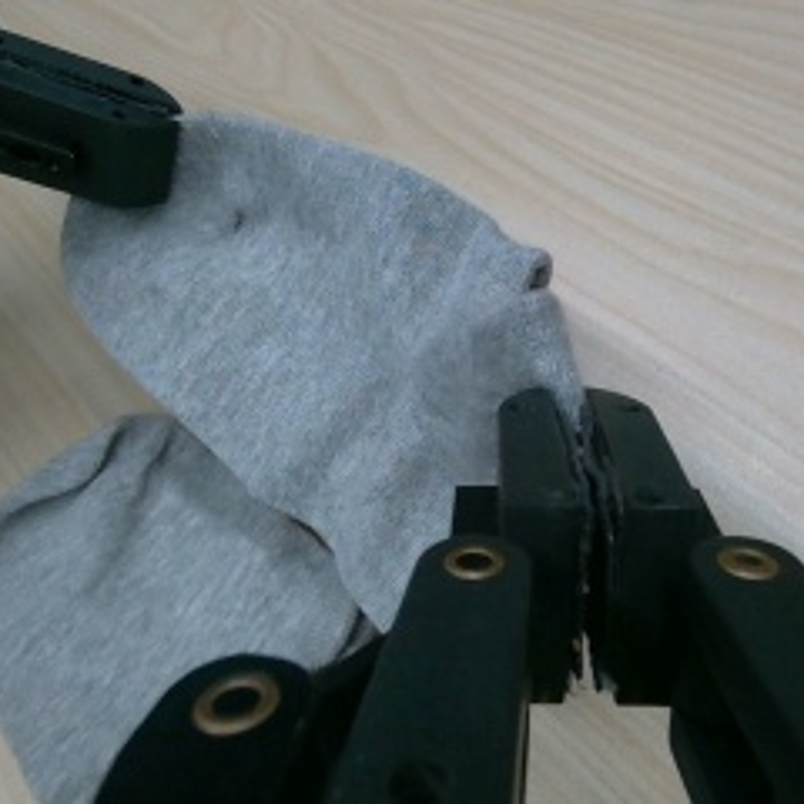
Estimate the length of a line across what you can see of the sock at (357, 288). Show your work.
Actual size ≈ 8.0 cm
Endpoints: (202, 441), (454, 195)
Apparent size = √((454 - 202)² + (441 - 195)²) = 352 px
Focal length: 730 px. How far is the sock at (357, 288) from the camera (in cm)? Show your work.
Distance from the camera = focal length · actual size / apparent size = 730 · 8.0 / 352 = 16.6 cm
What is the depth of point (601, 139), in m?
0.23
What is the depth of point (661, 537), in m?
0.07
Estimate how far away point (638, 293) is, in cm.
20.1
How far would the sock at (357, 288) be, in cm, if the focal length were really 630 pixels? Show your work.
Distance from the camera = focal length · actual size / apparent size = 630 · 8.0 / 352 = 14.3 cm
